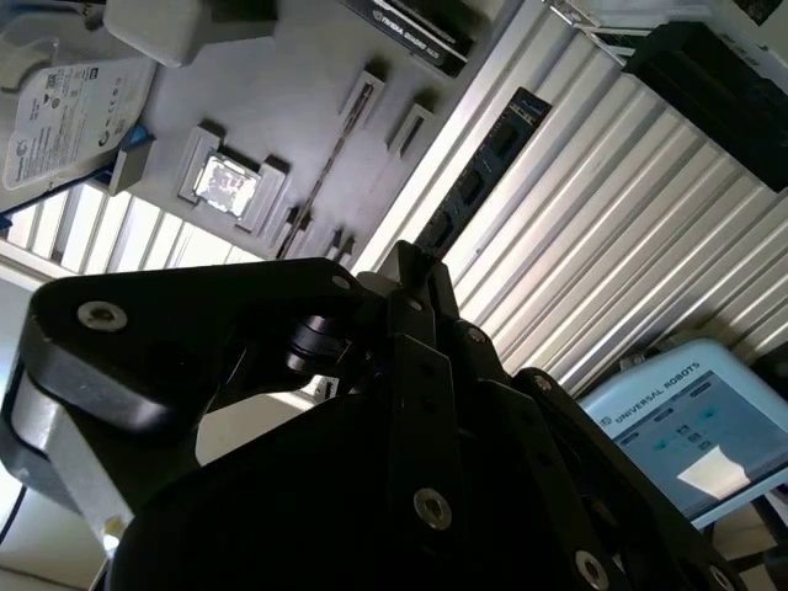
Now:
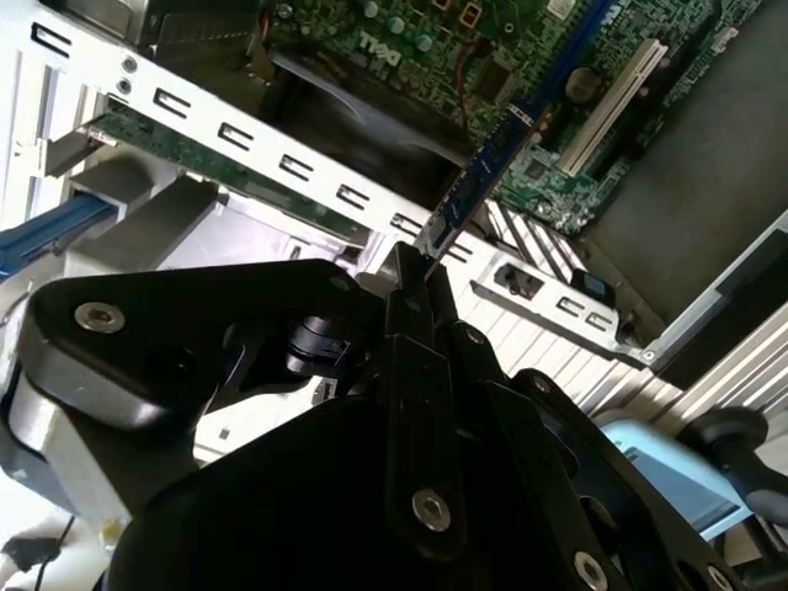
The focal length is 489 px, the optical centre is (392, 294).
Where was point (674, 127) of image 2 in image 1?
out of view
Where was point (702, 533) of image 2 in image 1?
[760, 485]
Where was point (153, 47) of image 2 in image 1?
out of view
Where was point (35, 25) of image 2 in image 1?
out of view
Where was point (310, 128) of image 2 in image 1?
out of view
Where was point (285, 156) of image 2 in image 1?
out of view
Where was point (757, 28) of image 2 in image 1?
out of view
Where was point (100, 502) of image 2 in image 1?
on the gripper
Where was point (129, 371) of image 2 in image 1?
on the gripper
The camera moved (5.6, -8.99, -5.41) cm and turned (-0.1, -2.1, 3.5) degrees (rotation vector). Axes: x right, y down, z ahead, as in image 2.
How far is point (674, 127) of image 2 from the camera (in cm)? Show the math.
Same point in image 1: out of view, so can't triangulate
Depth ≈ 30.3 cm
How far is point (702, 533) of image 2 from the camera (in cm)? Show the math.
Same point in image 1: (760, 485)
Lens distortion: small
Without the rotation = (760, 485) rotated by (0.1, 2.1, -3.5) degrees = (800, 466)
Shift in x = 800 - 702 = 98 px
Pixels from centre = 800 - 392 = 408 px
Depth = (focal length × move right - pixels from centre × move ahead) / shift = (489 × 5.6 - 408 × (-5.41)) / 98 = (2738.4 - (-2207.28)) / 98 = 4945.68 / 98 = 50.5 cm
